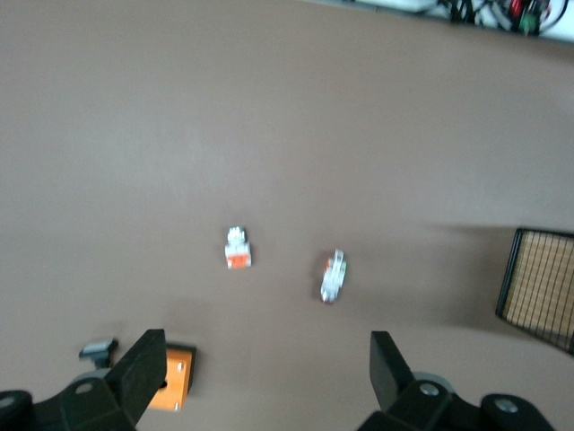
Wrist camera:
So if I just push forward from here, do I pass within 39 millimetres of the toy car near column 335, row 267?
no

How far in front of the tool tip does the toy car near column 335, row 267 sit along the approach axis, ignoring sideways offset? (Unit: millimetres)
379 millimetres

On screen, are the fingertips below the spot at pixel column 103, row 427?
no

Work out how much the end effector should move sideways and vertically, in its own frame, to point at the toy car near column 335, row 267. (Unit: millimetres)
right: 82 millimetres; down: 46 millimetres

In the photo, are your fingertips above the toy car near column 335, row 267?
no

